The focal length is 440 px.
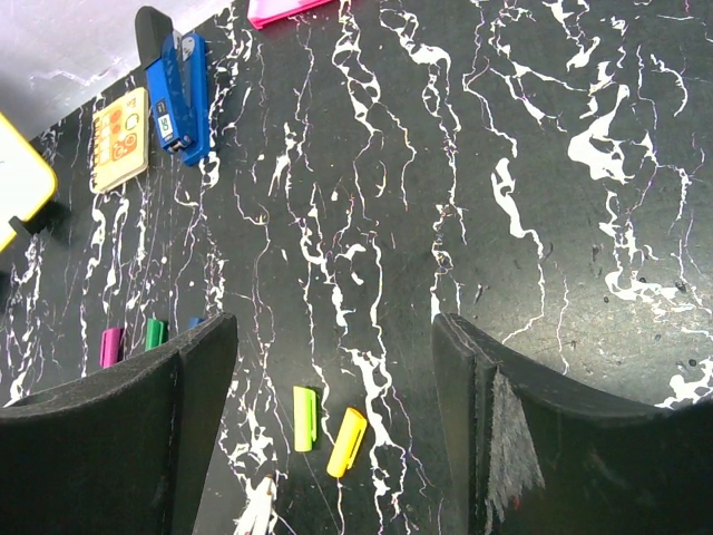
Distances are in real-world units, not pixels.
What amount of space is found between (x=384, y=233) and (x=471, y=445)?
0.687ft

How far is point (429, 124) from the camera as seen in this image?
0.989 ft

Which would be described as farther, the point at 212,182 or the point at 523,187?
the point at 212,182

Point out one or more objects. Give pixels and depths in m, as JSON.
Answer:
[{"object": "light green cap", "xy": [304, 417], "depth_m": 0.291}, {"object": "orange card", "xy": [119, 140], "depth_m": 0.470}, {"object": "yellow cap", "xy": [348, 441], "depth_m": 0.272}]

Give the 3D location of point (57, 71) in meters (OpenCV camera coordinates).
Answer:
(-0.368, -0.245, 0.532)

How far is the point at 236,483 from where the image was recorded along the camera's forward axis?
0.317 m

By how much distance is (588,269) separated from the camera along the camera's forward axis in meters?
0.235

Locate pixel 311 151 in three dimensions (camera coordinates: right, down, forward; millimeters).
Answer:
(-37, -96, 349)

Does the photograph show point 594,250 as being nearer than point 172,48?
Yes

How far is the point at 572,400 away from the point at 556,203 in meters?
0.204

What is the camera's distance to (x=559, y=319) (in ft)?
0.777

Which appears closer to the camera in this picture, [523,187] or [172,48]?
[523,187]

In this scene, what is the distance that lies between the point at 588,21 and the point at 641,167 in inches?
3.98

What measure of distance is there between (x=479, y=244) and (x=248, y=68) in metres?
0.285

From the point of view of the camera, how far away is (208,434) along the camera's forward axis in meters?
0.118

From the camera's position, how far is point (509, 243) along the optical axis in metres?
0.258

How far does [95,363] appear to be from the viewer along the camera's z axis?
427mm

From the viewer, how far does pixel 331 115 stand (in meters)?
0.347
